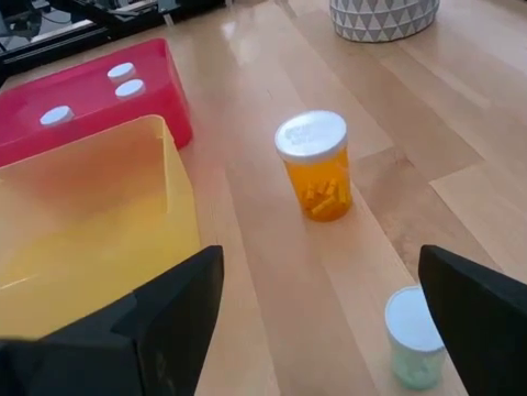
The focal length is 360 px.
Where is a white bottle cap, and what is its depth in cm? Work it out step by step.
Location: (59, 114)
Endpoints: (40, 122), (71, 110)
Size in the image = sqrt((71 - 40)^2 + (122 - 110)^2) = 33 px
Real size: about 2.9 cm
Depth = focal length * real size / size in the image = 360 * 2.9 / 33 = 31.6 cm
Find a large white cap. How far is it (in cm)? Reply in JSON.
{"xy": [121, 73], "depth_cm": 34.8}
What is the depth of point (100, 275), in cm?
19.5
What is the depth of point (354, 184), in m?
0.271
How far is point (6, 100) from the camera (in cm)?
36.9
